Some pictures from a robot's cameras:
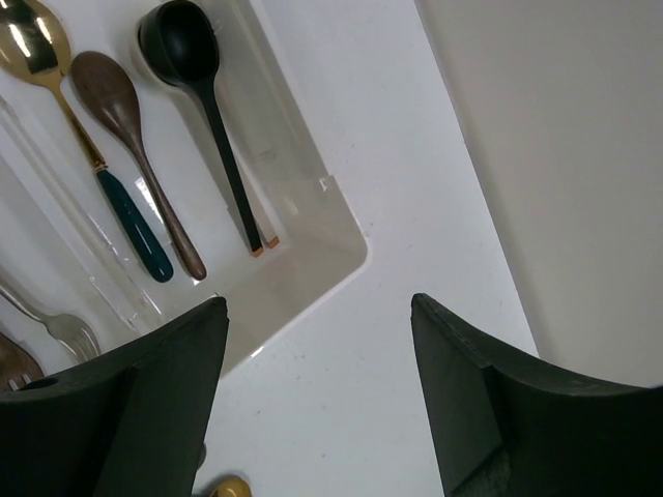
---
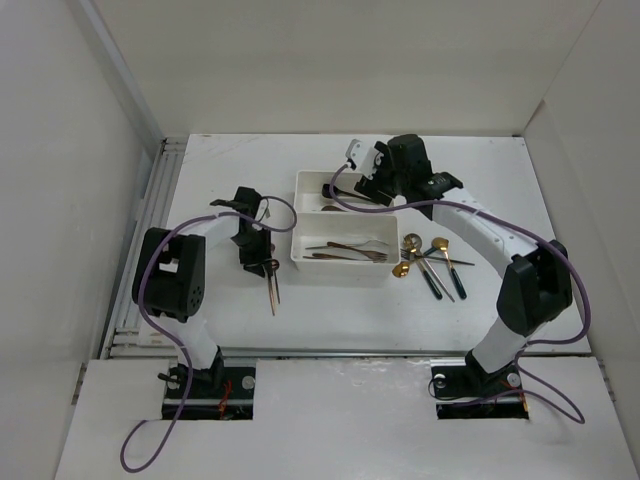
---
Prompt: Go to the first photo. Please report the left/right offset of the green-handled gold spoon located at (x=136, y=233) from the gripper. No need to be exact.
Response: Maybe 124mm left.

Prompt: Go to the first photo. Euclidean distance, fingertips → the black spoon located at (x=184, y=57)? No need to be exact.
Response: Around 187mm, I'd say.

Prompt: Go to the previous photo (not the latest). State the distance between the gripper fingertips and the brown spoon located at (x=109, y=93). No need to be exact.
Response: Roughly 200mm.

